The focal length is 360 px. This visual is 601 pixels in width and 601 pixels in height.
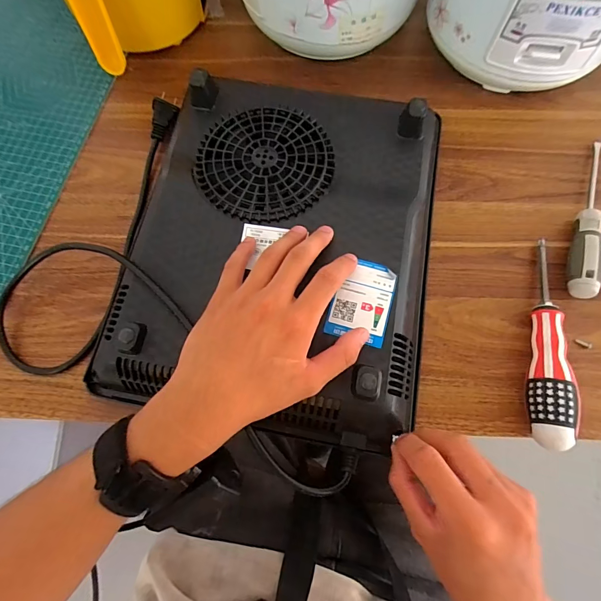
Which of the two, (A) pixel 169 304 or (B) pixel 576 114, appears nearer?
(A) pixel 169 304

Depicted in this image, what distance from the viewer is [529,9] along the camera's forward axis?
1.037ft

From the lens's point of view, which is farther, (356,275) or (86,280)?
(86,280)

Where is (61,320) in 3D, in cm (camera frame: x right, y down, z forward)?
(-22.3, 1.9, 33.7)

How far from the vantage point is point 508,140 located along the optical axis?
393mm

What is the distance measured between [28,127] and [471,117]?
491mm

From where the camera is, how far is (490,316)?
332 millimetres

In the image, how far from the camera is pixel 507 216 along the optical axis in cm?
36.0

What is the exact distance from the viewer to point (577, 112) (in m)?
0.408

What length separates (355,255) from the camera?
28.9 centimetres

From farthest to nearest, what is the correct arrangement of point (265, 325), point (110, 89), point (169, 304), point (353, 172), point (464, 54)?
1. point (110, 89)
2. point (464, 54)
3. point (353, 172)
4. point (169, 304)
5. point (265, 325)

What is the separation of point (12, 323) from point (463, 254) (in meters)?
0.429

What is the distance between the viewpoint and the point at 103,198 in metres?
0.377

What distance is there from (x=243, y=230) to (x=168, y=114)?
0.188m

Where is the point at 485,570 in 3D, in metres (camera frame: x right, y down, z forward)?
(0.102, 0.149, 0.199)

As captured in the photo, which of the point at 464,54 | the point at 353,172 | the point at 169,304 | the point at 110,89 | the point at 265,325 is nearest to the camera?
the point at 265,325

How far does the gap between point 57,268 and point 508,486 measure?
41.2cm

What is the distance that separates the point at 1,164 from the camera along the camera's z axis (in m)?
0.384

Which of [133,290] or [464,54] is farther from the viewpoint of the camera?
[464,54]

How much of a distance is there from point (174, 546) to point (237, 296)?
1.033 feet

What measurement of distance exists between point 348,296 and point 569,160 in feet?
1.002

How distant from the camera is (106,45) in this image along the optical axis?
367 millimetres

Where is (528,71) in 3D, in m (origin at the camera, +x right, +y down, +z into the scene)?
(0.229, -0.230, 0.363)
